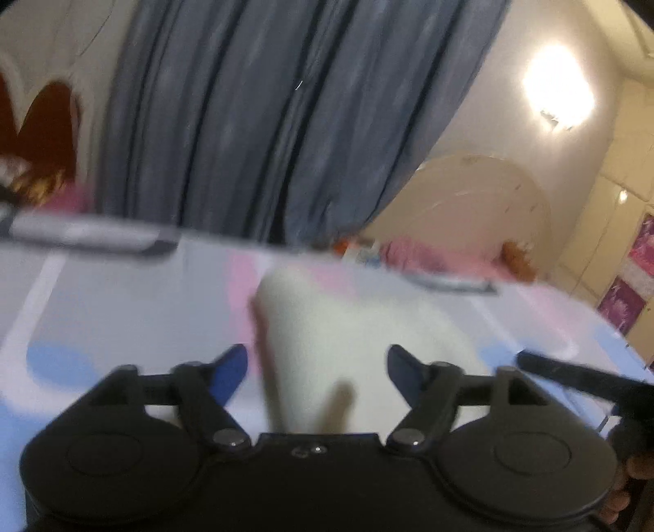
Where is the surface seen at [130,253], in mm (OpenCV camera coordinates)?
(-189, -25, 263)

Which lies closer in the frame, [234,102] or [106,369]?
[106,369]

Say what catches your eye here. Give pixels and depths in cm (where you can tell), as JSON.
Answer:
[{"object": "pastel pink-and-blue patterned bed sheet", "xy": [123, 303], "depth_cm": 20.6}, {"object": "small cream-white cloth garment", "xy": [352, 327]}]

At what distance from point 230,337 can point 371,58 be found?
1.17m

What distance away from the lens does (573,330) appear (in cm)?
47.1

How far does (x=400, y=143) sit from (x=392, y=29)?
1.652 feet

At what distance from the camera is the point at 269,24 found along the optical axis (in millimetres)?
793

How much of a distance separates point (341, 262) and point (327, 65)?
945 mm

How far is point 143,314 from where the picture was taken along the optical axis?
0.21m

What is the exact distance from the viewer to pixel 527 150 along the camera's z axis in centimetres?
138.5

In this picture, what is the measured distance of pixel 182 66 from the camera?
2.531 ft

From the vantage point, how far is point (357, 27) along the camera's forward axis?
84.7 cm

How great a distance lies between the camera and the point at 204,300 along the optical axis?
0.25 m

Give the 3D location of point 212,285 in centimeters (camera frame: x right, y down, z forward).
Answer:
(-9.8, 0.7, 27.0)

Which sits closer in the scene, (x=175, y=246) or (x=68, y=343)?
(x=68, y=343)

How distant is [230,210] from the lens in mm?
1183

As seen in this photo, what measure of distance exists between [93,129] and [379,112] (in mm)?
1125
